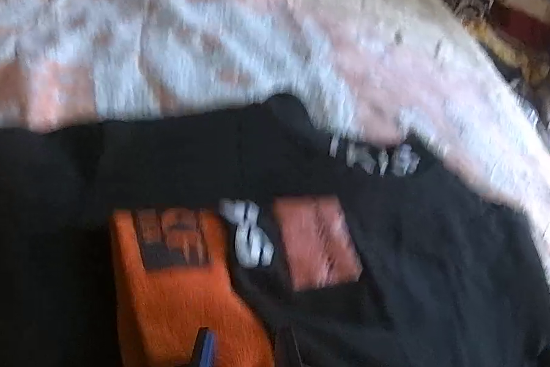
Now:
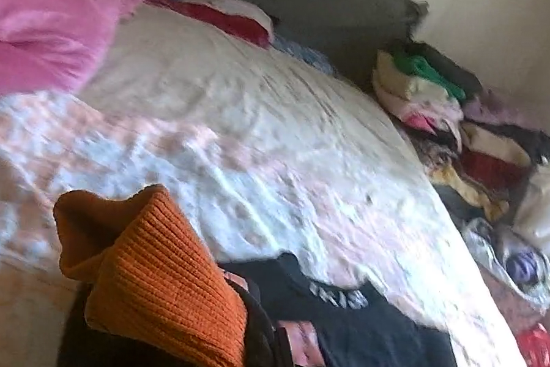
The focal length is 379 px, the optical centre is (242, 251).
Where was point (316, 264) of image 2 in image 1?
[335, 109]
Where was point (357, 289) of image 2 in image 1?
[402, 145]
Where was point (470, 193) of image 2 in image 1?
[506, 51]
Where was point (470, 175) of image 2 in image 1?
[505, 32]
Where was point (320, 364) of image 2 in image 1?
[351, 274]
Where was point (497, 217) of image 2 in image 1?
[537, 81]
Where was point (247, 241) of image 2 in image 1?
[220, 81]
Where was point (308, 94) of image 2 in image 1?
out of view
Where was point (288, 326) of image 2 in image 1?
[294, 213]
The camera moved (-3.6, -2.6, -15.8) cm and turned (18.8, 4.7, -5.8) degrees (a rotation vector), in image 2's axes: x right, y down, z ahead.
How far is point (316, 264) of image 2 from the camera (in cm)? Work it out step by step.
In image 1: (335, 109)
Lens distortion: too large to triangulate
Depth by eye ≈ 47.5 cm
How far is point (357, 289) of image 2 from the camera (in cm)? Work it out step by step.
In image 1: (402, 145)
Lens distortion: too large to triangulate
Depth by eye ≈ 46.0 cm
